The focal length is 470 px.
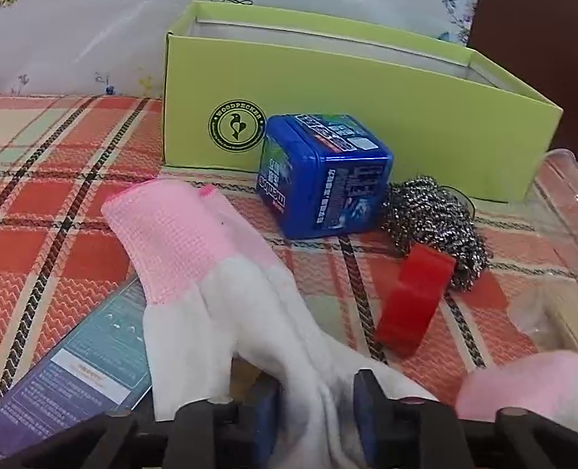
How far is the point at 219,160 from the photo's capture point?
29.5 cm

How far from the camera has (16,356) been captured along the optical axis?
0.16 metres

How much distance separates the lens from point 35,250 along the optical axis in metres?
0.21

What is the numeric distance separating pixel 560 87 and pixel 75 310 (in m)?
0.52

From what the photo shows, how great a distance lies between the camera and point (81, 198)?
25.0cm

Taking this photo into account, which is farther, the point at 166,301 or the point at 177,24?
the point at 177,24

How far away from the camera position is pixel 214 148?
290 millimetres

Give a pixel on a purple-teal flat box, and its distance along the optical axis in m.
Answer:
(74, 376), 0.136 m

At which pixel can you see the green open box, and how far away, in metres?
(343, 95), 0.275 metres

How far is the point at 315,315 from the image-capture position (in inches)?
8.12

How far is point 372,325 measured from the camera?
0.678 ft

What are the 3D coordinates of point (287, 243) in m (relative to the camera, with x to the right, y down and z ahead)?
(-0.001, 0.005, 0.248)

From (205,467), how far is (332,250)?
18.5cm

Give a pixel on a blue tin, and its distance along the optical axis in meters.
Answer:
(324, 173), 0.229 meters

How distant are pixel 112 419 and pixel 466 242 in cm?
19.6

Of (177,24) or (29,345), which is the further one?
(177,24)

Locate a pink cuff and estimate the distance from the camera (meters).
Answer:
(174, 240), 0.158 meters

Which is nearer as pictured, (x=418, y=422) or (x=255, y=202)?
(x=418, y=422)

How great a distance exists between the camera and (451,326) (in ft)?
0.70

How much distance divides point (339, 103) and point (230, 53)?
73mm

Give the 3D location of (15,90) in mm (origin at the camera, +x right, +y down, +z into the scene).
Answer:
(-280, -151, 401)
